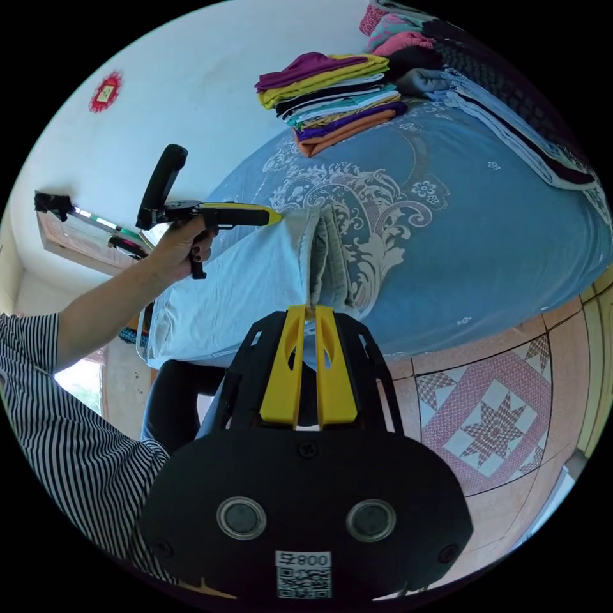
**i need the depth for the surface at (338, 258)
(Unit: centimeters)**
approximately 41.1 cm

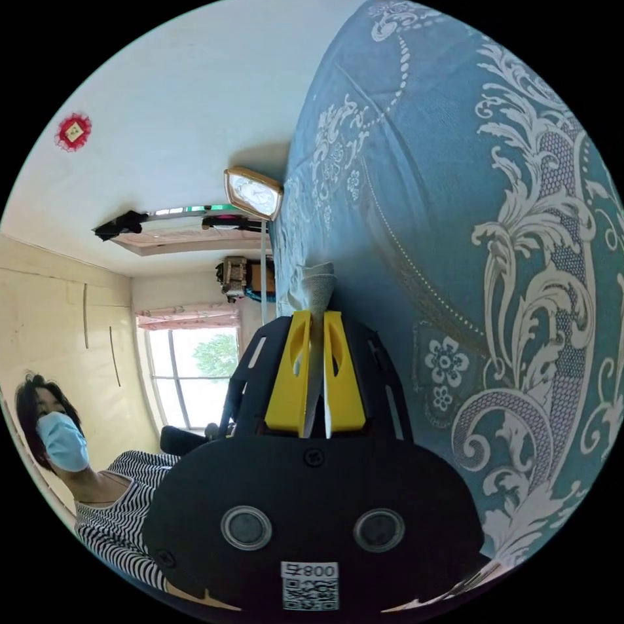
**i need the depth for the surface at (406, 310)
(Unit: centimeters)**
approximately 24.6 cm

